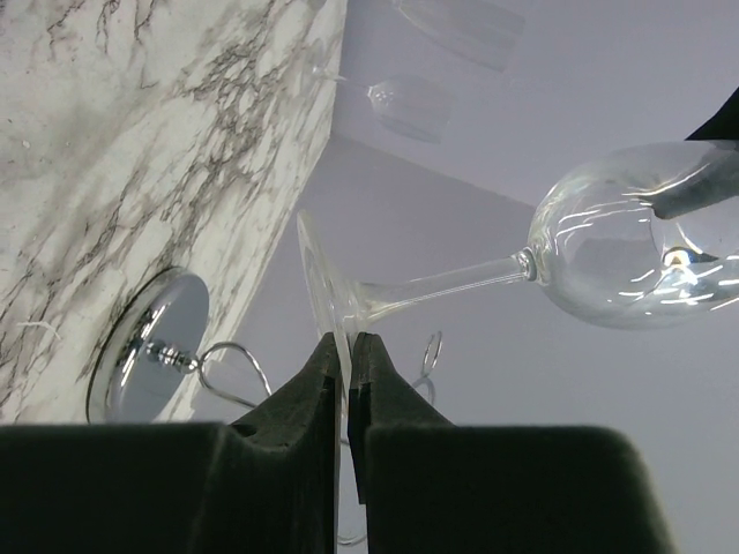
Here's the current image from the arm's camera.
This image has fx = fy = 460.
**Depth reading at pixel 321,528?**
Roughly 0.067 metres from the viewpoint.

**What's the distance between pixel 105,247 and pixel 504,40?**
About 0.577 metres apart.

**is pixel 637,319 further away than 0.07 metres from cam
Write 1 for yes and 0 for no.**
1

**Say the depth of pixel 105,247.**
Around 0.273 metres.

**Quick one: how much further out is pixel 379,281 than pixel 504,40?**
Estimated 0.155 metres.

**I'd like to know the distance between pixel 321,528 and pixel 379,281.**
0.709 metres

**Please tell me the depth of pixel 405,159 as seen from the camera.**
Close to 0.888 metres.

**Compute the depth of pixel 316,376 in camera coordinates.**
Roughly 0.099 metres from the viewpoint.

